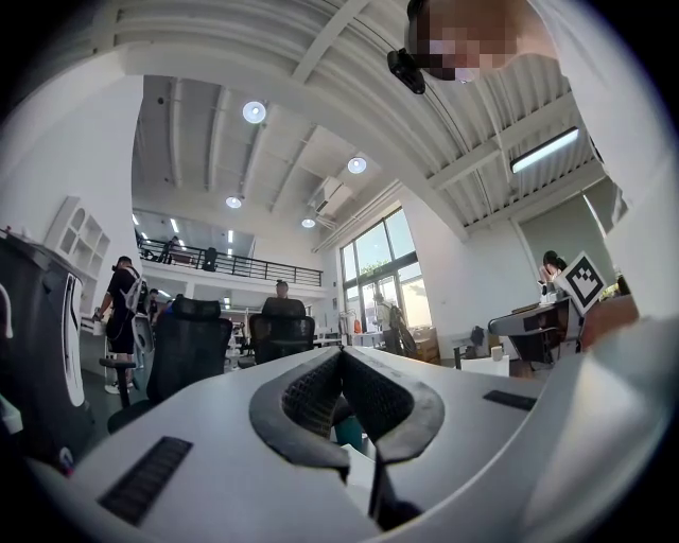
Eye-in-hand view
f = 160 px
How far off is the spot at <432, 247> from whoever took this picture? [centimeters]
It's 388.1 centimeters away.
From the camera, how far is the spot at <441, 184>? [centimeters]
I'd say 174.8 centimeters.
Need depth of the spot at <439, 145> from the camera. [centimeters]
I'd estimate 144.5 centimeters.
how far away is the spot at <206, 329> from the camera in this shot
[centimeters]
88.3 centimeters.
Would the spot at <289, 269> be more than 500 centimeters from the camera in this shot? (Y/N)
Y.
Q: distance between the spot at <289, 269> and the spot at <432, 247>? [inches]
I get 221.7 inches.
